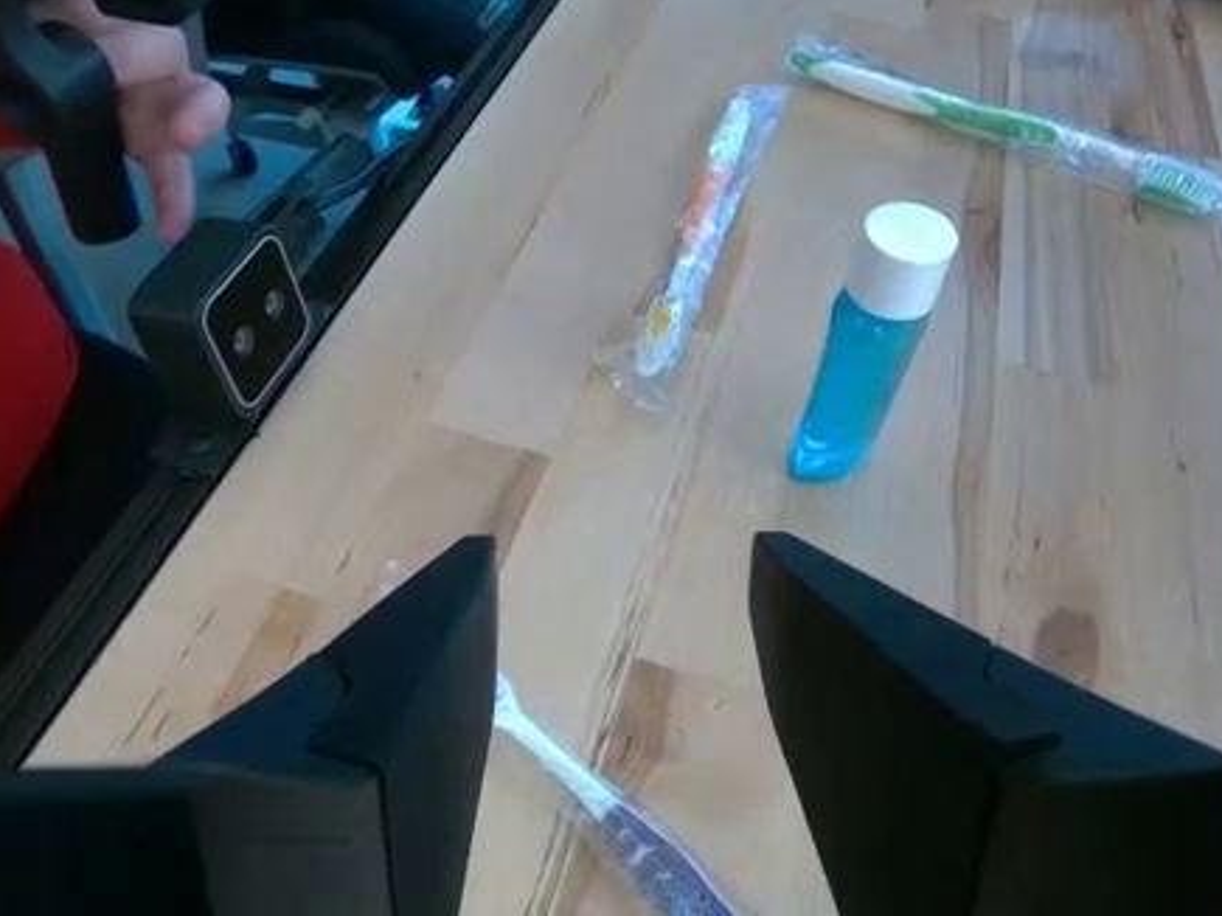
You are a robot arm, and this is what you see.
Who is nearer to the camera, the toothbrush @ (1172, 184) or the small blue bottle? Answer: Looks like the small blue bottle.
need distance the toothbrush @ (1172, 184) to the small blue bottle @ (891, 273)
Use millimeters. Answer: roughly 226 mm
